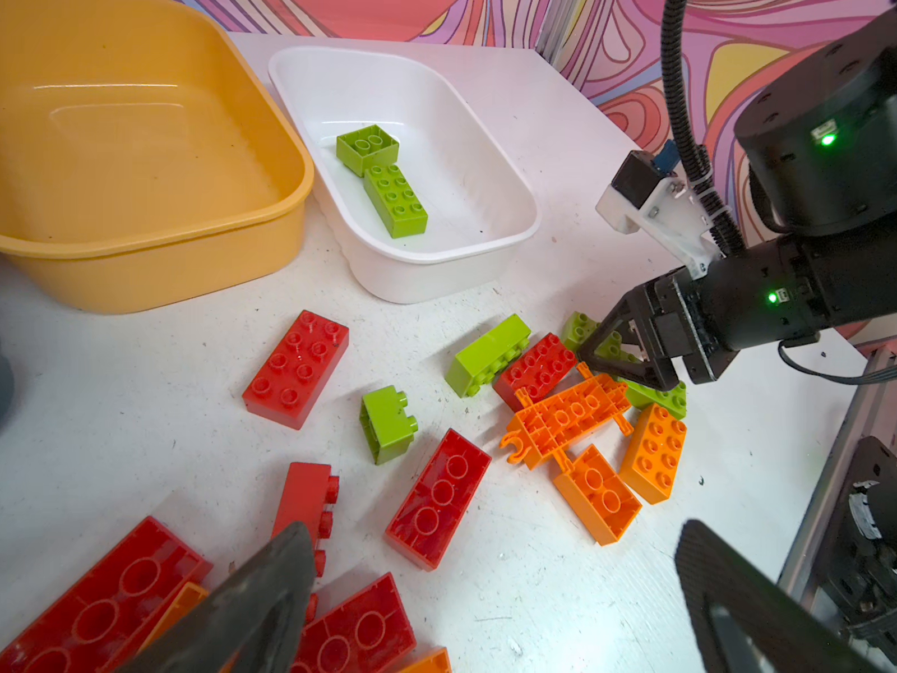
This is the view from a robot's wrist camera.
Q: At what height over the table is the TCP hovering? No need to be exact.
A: 140 mm
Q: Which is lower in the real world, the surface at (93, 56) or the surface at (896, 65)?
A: The surface at (93, 56)
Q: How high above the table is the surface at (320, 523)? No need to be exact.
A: 28 mm
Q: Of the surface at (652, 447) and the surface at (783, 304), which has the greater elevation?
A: The surface at (783, 304)
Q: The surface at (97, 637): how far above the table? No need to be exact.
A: 21 mm
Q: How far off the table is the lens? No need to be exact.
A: 241 mm
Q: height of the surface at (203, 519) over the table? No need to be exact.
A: 0 mm
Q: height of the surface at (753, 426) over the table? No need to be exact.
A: 0 mm
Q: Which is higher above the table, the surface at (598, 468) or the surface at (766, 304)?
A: The surface at (766, 304)
